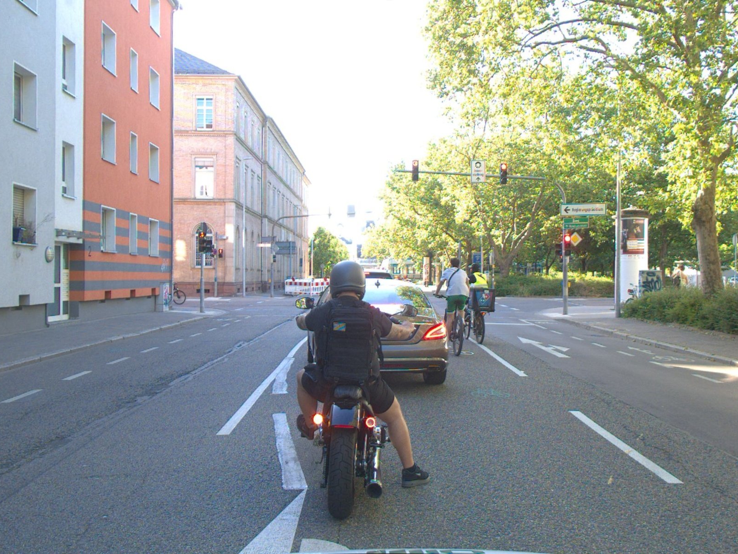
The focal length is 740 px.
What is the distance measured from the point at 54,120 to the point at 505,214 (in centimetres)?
4077

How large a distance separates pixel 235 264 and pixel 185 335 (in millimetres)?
29640

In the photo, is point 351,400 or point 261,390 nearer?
point 351,400

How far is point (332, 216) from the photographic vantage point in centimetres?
5225

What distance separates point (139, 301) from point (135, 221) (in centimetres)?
289

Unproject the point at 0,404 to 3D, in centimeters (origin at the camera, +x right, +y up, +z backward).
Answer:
(-451, -149, -923)

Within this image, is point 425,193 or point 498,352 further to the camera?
point 425,193

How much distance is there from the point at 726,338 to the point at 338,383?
1545 centimetres

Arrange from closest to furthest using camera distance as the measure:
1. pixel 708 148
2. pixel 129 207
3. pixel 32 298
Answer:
pixel 32 298
pixel 708 148
pixel 129 207

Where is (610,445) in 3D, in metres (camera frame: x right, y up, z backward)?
(2.21, -1.47, -6.79)

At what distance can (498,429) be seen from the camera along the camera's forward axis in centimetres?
744

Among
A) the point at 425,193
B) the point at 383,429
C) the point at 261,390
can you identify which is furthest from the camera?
the point at 425,193

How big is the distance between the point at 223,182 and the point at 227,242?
12.2 feet

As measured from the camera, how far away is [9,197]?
1744cm

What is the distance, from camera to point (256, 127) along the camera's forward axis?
57120 mm

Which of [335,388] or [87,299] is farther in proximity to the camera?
[87,299]

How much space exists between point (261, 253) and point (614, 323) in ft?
133

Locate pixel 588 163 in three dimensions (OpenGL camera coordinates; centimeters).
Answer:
(1510, 746, -5083)

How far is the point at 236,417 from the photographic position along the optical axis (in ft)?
26.7

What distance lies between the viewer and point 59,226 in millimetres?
20350

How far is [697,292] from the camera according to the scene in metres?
20.9

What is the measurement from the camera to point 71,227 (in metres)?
21.2

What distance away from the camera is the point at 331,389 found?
5046 mm
